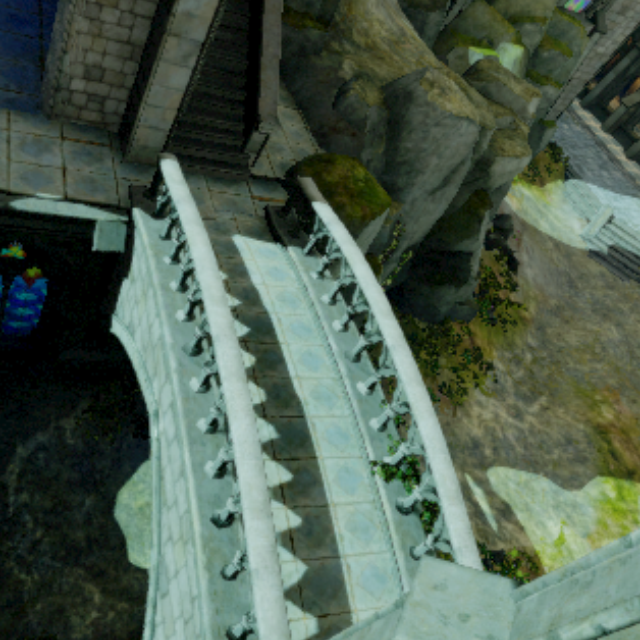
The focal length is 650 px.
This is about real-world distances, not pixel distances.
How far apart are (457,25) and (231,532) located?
2795 cm

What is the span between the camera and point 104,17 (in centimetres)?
1183

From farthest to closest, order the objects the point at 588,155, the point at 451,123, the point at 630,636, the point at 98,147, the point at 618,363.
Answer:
the point at 588,155
the point at 618,363
the point at 451,123
the point at 98,147
the point at 630,636

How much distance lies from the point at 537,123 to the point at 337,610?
99.7 ft

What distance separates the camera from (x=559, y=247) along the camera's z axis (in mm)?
33075

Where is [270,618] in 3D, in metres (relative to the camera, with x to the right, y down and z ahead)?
(-0.62, 3.35, 7.64)

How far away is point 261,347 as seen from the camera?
37.7 feet

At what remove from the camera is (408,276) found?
23715mm

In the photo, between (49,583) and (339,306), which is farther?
(49,583)

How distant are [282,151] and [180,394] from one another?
8.57 metres

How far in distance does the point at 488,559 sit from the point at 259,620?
13.0 m

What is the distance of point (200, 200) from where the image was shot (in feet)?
45.5

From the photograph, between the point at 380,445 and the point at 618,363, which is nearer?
the point at 380,445

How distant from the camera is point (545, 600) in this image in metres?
4.05

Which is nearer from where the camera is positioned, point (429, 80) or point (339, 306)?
point (339, 306)

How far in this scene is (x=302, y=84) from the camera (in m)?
18.3

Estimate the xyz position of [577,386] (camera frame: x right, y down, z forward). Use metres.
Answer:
(9.65, 2.40, 26.99)

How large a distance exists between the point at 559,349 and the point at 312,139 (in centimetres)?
1599

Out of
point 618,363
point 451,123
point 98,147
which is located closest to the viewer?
point 98,147

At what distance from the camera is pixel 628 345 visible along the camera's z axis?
30.0m

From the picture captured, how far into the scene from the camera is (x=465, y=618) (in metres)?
4.24

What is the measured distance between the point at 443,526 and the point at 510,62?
26161 mm

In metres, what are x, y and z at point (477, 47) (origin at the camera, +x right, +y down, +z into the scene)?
(6.90, -12.31, 29.69)
